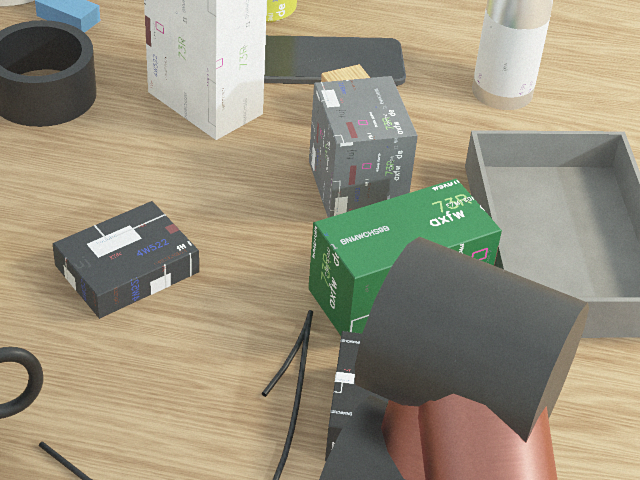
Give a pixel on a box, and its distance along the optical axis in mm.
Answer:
(126, 258), 966 mm

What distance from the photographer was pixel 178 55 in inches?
43.07

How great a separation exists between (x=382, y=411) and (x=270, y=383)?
0.892ft

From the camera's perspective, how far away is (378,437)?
633mm

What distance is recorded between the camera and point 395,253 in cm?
91.9

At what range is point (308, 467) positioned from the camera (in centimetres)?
86.5

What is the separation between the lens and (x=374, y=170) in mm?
1016

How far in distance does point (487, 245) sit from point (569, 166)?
20.1cm

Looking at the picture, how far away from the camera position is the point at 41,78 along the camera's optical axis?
108.7 cm

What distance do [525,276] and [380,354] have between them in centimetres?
43.1

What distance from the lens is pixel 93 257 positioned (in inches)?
37.97

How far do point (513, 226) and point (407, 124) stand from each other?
130 mm

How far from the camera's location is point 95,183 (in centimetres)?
106.5

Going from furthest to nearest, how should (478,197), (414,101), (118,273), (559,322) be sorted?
(414,101), (478,197), (118,273), (559,322)

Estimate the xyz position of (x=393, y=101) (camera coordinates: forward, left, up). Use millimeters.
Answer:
(1030, -60, 113)

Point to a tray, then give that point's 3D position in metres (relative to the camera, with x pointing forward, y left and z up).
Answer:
(566, 216), at (1.065, -0.209, 0.020)

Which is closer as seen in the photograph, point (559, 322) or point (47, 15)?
point (559, 322)

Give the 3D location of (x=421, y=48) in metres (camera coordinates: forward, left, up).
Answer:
(1.238, -0.100, 0.188)

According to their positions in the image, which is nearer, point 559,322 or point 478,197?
point 559,322
